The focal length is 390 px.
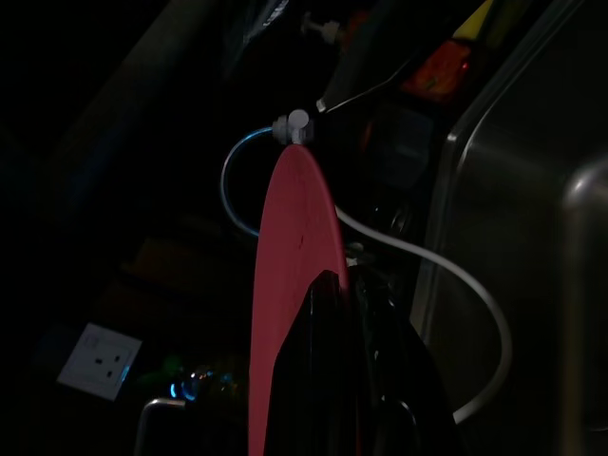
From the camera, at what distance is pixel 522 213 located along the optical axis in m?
0.56

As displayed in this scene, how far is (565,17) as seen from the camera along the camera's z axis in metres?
0.42

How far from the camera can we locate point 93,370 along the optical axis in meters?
0.50

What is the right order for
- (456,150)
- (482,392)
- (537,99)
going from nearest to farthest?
(482,392) < (537,99) < (456,150)

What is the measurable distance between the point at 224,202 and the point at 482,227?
0.36 m

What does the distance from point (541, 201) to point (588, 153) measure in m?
0.09

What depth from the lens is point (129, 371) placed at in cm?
50.6

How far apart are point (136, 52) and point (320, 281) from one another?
648 mm

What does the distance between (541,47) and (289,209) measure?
43.9cm

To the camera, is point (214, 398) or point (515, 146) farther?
point (515, 146)

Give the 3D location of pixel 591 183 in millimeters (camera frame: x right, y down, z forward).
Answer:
(390, -60, 530)

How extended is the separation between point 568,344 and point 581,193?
0.21 meters

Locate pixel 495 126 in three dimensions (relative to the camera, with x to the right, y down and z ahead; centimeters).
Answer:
(26.8, -14.4, 55.1)

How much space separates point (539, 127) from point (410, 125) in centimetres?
19.3

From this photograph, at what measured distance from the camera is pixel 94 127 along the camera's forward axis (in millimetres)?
564

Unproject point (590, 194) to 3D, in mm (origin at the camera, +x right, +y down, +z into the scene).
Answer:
(389, -45, 531)

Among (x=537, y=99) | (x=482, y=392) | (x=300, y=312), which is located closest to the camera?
(x=300, y=312)

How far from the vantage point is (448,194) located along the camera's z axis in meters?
0.56

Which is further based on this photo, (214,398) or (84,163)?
(84,163)

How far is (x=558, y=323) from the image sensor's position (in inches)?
18.99

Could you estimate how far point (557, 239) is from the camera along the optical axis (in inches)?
21.08

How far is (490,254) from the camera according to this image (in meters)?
0.53

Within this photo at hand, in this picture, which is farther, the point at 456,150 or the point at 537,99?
the point at 456,150
